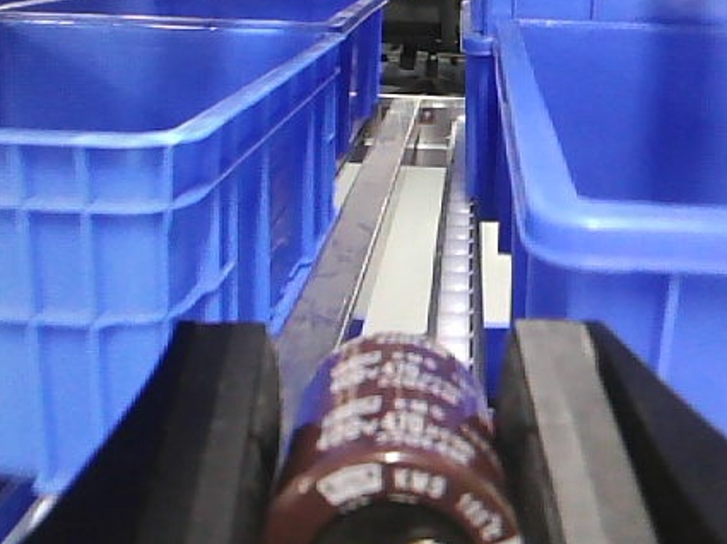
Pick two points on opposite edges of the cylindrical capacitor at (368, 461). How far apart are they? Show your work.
True size ~ 2.6 cm
Endpoints: (286, 461), (500, 461)
Size in the image = 500 - 286 = 214 px
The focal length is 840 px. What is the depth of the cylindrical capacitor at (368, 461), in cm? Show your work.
Distance = focal length * true size / size in the image = 840 * 2.6 / 214 = 10.2 cm
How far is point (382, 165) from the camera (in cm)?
84.5
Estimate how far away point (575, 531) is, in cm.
7.6
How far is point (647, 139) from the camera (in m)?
0.677
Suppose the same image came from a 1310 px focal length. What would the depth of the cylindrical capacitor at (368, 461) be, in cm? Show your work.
Distance = focal length * true size / size in the image = 1310 * 2.6 / 214 = 15.9 cm
